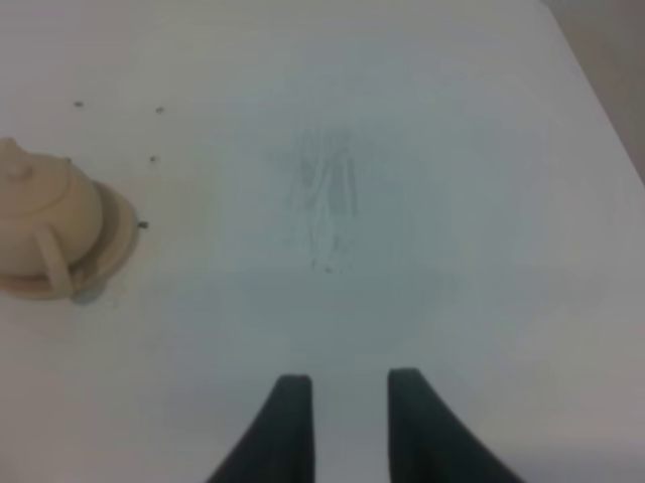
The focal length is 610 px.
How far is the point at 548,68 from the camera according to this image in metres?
0.59

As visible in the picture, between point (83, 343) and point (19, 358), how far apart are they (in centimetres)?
3.7

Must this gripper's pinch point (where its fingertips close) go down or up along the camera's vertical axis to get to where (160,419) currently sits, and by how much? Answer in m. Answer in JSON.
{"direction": "down", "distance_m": 0.076}

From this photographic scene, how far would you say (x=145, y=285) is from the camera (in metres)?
0.42

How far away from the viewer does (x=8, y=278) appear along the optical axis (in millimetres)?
404

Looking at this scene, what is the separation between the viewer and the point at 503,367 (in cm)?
40.4

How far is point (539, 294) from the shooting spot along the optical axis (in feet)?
1.44

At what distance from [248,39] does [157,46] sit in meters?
0.09

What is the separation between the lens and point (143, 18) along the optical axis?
0.61 m

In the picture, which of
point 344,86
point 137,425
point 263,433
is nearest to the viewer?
point 263,433

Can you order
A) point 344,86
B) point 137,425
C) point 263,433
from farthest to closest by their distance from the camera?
point 344,86 > point 137,425 > point 263,433

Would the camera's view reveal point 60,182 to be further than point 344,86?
No

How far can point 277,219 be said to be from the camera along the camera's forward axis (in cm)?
46.7

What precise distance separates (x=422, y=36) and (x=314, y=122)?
0.17m

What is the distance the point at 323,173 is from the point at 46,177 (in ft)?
0.67

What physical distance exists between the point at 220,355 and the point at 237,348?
0.01m

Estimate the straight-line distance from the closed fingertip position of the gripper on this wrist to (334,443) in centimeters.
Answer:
26.4

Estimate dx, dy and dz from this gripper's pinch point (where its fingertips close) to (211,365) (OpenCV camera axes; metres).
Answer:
(-0.075, 0.049, 0.272)

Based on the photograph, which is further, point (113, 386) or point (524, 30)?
point (524, 30)

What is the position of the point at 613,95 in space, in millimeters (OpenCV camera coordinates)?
(269, -138, 578)

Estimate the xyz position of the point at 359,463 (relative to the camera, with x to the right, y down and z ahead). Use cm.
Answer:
(2.0, 13.0, 36.3)

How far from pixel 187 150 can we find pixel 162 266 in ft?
0.39

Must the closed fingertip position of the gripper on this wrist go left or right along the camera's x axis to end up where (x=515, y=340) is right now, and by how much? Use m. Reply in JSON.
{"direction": "right", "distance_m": 0.126}

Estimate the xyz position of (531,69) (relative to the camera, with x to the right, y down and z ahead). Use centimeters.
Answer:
(19.8, -16.5, 59.2)

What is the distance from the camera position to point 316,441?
36.9 centimetres

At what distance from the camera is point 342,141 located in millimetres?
522
